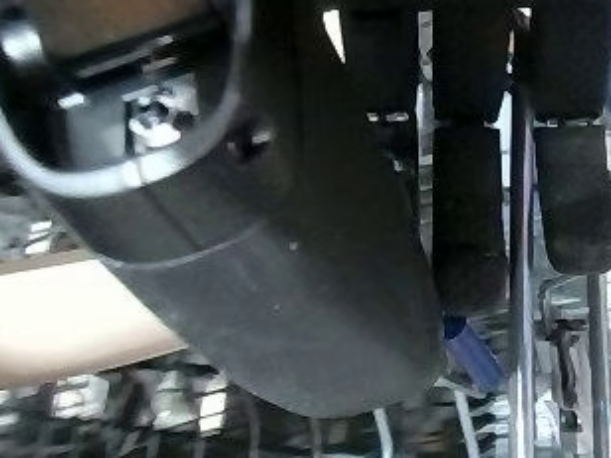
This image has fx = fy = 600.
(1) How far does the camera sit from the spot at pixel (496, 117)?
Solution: It's roughly 13.6 cm from the lens.
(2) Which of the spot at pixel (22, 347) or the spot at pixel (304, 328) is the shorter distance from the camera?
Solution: Looks like the spot at pixel (304, 328).
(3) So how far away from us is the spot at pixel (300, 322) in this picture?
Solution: It's about 7.1 cm away.
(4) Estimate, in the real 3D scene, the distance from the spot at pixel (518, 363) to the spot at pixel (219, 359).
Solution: ~6.0 cm
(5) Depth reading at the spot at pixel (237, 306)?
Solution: Roughly 6.6 cm from the viewpoint.
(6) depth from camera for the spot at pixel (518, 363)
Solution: Roughly 10.9 cm.
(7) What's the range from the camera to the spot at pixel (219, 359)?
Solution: About 7.8 cm.
